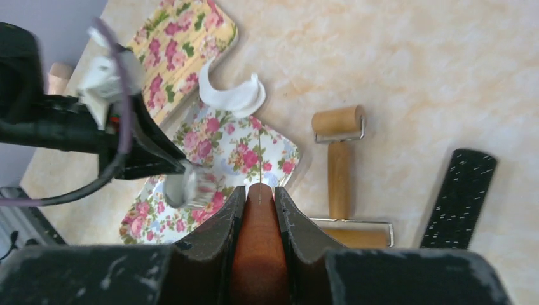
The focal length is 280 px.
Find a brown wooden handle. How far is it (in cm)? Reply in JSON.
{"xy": [337, 149], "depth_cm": 32.6}
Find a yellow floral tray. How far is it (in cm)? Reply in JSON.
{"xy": [187, 33], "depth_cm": 50.6}
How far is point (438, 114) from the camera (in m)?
0.315
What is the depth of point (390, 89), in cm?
34.3
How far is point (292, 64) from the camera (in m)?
0.408
